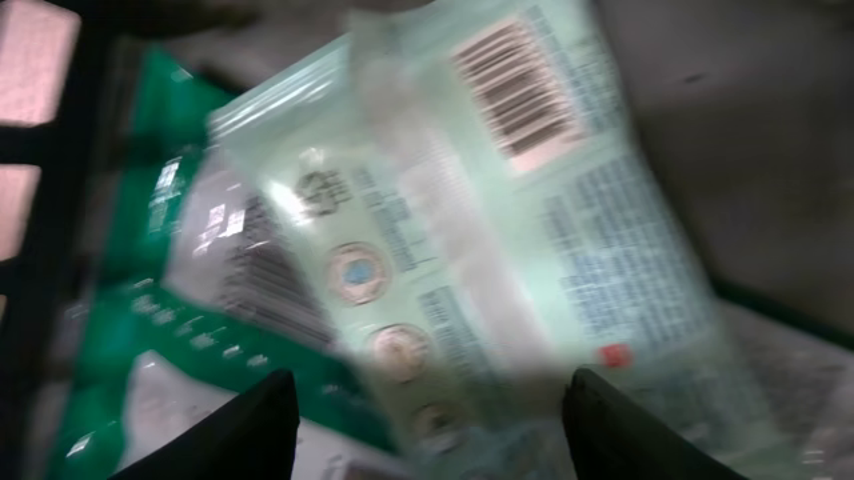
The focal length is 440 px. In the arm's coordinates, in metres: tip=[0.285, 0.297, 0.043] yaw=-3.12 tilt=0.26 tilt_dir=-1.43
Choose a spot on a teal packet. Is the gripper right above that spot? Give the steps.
Teal packet: at (437, 155)
Going straight down, the gripper lands at: (426, 393)
Offset right in the picture ≈ 0.002 m
Offset up in the picture ≈ 0.051 m
Picture right, in the arm's axes = (cos(yaw), sin(yaw)) = (cos(-3.12), sin(-3.12)) = (-1.000, -0.022)
Picture up, in the arm's axes = (-sin(yaw), cos(yaw)) = (0.022, -1.000)
Move = offset right * picture right + offset up * picture up = 0.002 * (-1.000, -0.022) + 0.051 * (0.022, -1.000) = (-0.001, -0.051) m
Target = tip + move = (0.285, 0.297) + (-0.001, -0.051) = (0.284, 0.246) m
Distance to move = sqrt((-0.001)^2 + (-0.051)^2) = 0.051 m
Lined up (within 0.02 m)? 0.051 >= 0.02, so no
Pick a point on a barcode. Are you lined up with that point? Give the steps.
Barcode: at (502, 64)
Going straight down, the gripper lands at: (426, 393)
Offset right in the picture ≈ 0.015 m
Offset up in the picture ≈ 0.070 m
Picture right, in the arm's axes = (cos(yaw), sin(yaw)) = (cos(-3.12), sin(-3.12)) = (-1.000, -0.022)
Picture up, in the arm's axes = (-sin(yaw), cos(yaw)) = (0.022, -1.000)
Move = offset right * picture right + offset up * picture up = 0.015 * (-1.000, -0.022) + 0.070 * (0.022, -1.000) = (-0.013, -0.070) m
Target = tip + move = (0.285, 0.297) + (-0.013, -0.070) = (0.272, 0.227) m
Distance to move = sqrt((-0.013)^2 + (-0.070)^2) = 0.071 m
Lined up (within 0.02 m)? 0.071 >= 0.02, so no
